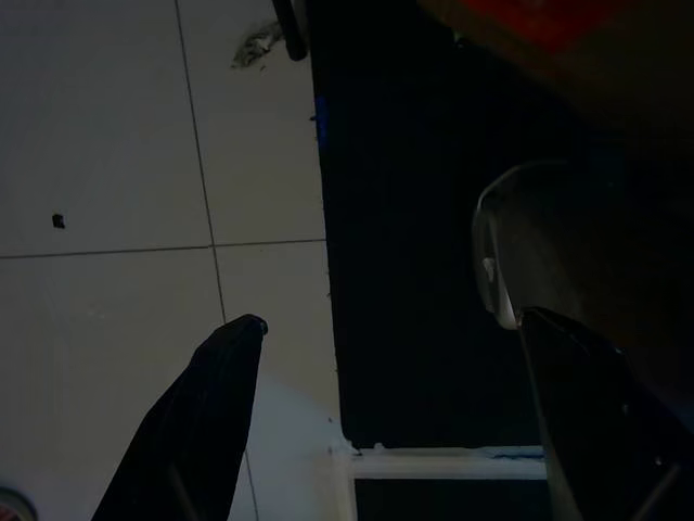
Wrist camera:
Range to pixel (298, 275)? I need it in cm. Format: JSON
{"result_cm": 53.7}
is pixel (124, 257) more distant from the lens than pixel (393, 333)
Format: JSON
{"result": true}
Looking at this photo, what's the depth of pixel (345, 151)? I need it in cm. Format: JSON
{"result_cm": 43.9}
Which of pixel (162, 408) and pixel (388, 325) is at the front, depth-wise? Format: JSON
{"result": "pixel (162, 408)"}
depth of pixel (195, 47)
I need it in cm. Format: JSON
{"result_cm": 49.7}
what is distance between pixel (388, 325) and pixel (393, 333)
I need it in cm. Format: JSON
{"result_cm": 1.2}
